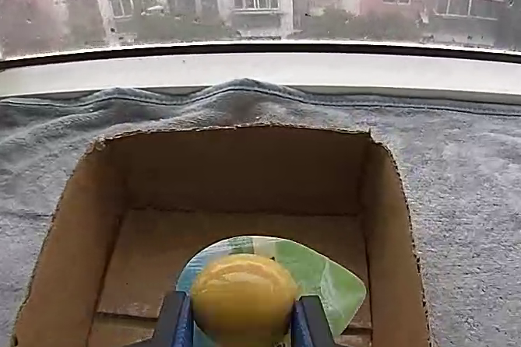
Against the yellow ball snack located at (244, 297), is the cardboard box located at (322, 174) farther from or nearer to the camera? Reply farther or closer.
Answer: farther
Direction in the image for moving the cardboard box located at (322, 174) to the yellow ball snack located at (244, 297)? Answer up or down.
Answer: down
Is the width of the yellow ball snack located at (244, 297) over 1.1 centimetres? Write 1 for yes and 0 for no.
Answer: 1
